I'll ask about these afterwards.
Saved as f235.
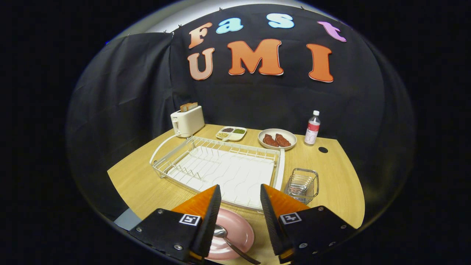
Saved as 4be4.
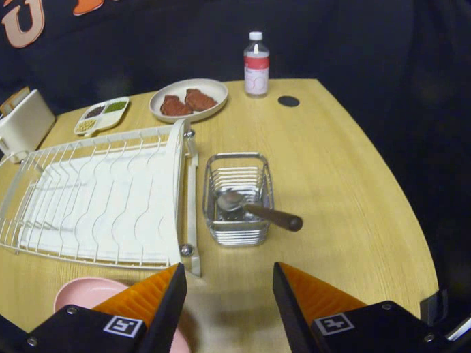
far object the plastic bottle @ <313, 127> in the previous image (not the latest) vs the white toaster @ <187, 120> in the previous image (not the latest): the white toaster
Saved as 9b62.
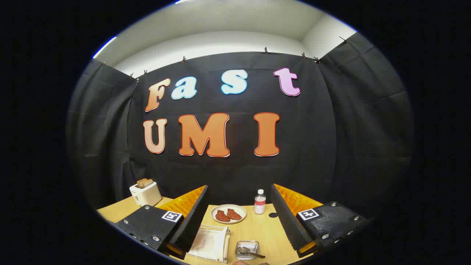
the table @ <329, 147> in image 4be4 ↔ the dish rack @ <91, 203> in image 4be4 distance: 43 cm
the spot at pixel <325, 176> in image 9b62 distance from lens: 64 cm
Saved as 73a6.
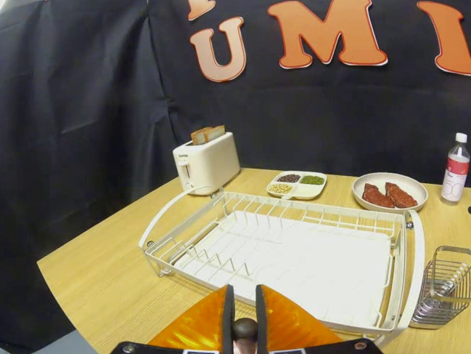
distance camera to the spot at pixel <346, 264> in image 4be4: 23 cm
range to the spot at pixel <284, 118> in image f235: 68 cm
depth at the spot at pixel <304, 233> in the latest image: 42 cm
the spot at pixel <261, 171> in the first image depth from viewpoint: 37 cm
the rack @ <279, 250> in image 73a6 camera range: 38 cm
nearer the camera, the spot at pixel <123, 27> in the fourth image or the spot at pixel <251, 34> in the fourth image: the spot at pixel <251, 34> in the fourth image
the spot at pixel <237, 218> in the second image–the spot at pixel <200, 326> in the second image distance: 16 cm
